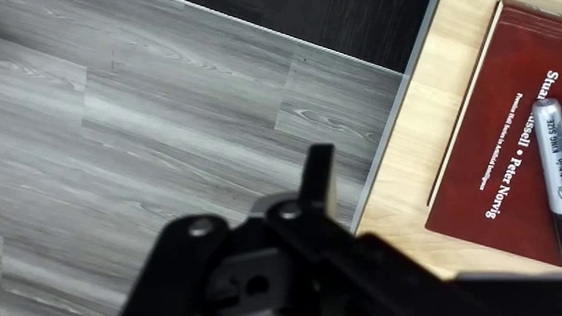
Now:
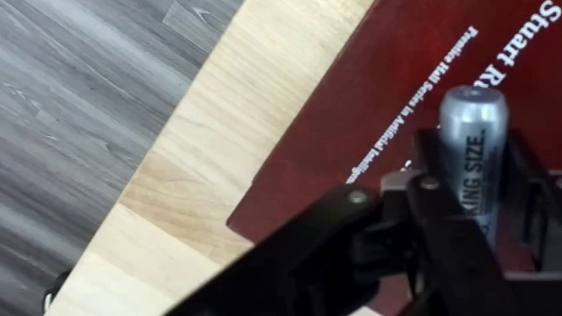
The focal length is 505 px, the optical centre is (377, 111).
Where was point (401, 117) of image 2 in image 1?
[499, 145]
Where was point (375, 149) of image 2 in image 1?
[491, 164]
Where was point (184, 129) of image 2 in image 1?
[384, 186]
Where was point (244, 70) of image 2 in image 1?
[407, 146]
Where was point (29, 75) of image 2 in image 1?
[185, 202]
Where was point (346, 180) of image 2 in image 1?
[480, 186]
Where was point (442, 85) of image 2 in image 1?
[514, 123]
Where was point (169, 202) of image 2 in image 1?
[383, 230]
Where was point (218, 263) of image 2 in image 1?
[418, 259]
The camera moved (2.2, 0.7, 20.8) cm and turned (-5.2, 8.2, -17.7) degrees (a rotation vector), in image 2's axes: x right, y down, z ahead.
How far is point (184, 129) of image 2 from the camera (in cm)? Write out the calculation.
Same point in image 1: (384, 186)
Lens distortion: small
Corrected for the turn = (384, 186) rotated by (5.2, -8.2, 17.7) degrees = (296, 128)
Shift in x = 296 - 184 = 112 px
Pixels from centre = 296 - 377 = -81 px
Depth = (focal length * move right - pixels from centre * move ahead) / shift = (505 * 2.2 - (-81) * 20.8) / 112 = (1111 - (-1684.8)) / 112 = 2795.8 / 112 = 25.0 cm
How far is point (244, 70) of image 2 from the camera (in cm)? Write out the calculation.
Same point in image 1: (407, 146)
Lens distortion: small
Corrected for the turn = (407, 146) rotated by (5.2, -8.2, 17.7) degrees = (331, 97)
Shift in x = 331 - 244 = 87 px
Pixels from centre = 331 - 377 = -46 px
Depth = (focal length * move right - pixels from centre * move ahead) / shift = (505 * 2.2 - (-46) * 20.8) / 87 = (1111 - (-956.8)) / 87 = 2067.8 / 87 = 23.8 cm
